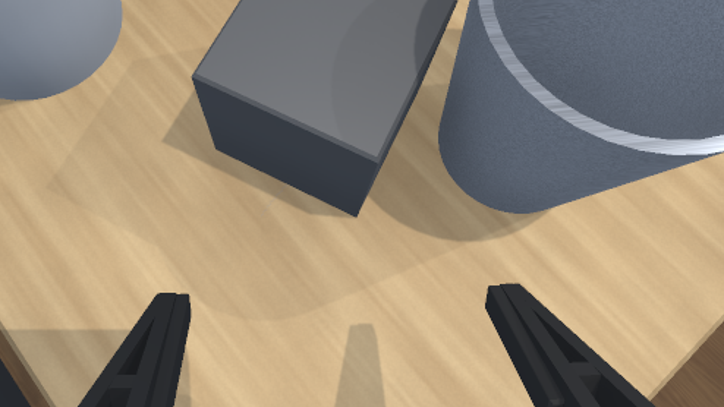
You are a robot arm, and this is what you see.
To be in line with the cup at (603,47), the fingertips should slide 8.4 cm right.
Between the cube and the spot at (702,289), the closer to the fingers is the cube.
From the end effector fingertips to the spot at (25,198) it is 12.4 cm.
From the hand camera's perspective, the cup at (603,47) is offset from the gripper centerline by 2.8 cm up.
